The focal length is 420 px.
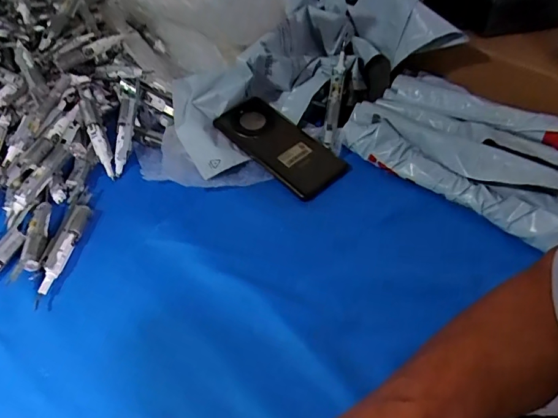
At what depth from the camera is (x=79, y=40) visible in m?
0.55

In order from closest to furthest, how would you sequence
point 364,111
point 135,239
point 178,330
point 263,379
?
point 263,379 → point 178,330 → point 135,239 → point 364,111

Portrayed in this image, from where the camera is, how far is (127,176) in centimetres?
50.8

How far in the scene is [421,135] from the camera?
473mm

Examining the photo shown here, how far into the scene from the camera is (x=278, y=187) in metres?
0.48

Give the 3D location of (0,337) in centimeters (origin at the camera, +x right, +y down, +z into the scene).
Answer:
(-25.6, 11.8, 38.8)

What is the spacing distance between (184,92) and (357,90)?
0.724ft

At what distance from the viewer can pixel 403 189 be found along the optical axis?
46.8cm

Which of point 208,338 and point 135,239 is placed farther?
point 135,239

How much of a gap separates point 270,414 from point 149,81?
424mm

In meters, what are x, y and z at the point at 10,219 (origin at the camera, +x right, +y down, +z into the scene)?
(-0.296, 0.011, 0.464)

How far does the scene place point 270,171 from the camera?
492mm

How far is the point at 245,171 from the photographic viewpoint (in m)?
0.50

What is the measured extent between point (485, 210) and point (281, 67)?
0.29 metres

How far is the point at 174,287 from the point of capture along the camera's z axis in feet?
1.36

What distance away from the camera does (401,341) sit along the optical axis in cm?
36.4

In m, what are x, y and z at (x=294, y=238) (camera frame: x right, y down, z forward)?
(0.016, 0.031, 0.444)

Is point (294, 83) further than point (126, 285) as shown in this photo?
Yes

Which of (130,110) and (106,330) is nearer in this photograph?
(106,330)

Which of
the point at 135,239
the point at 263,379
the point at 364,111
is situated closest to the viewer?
the point at 263,379

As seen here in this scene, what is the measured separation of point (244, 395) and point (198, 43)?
0.47 metres

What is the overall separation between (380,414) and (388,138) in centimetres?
29.1
